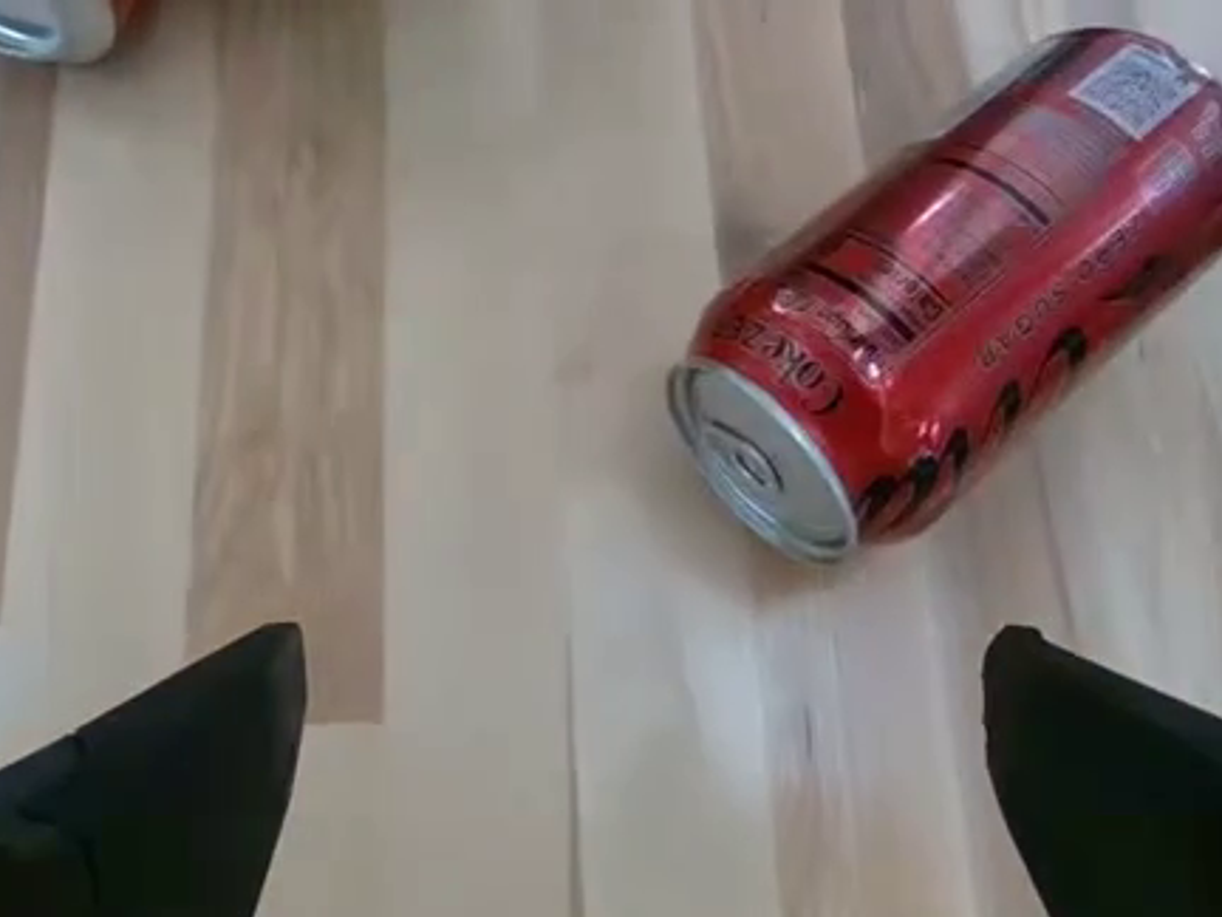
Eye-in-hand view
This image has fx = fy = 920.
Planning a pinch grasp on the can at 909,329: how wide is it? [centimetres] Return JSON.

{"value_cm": 5.6}

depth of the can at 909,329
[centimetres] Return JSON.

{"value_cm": 16.7}

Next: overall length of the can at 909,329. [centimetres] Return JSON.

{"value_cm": 12.7}

